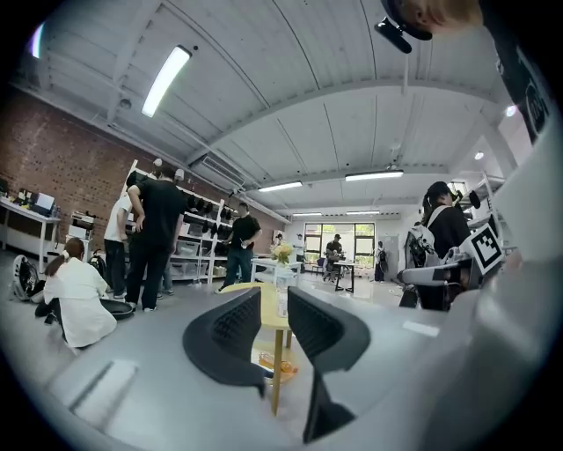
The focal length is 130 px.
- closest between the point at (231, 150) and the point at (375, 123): The point at (375, 123)
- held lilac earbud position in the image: No held lilac earbud visible
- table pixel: (266, 306)
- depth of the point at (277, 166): 3.1 metres
